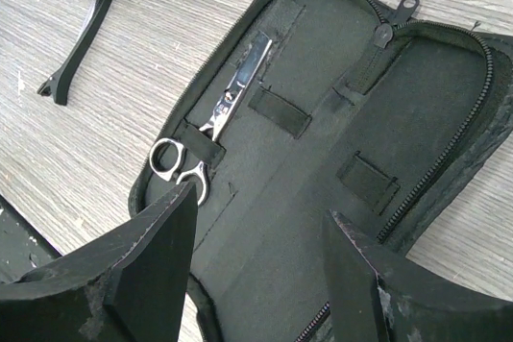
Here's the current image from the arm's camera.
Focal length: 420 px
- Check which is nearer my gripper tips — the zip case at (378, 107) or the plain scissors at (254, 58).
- The zip case
